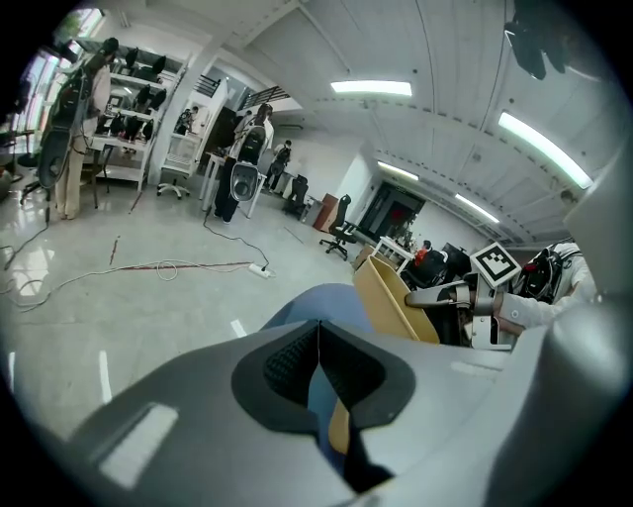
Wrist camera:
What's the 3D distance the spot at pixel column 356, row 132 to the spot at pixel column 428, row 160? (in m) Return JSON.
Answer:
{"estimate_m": 1.93}
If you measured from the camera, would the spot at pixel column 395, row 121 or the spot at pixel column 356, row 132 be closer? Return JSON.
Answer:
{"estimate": "spot at pixel column 395, row 121"}
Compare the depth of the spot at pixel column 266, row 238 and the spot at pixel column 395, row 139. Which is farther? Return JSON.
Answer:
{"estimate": "spot at pixel column 395, row 139"}
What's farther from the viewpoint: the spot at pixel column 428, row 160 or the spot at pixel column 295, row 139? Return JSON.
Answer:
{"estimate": "spot at pixel column 295, row 139"}
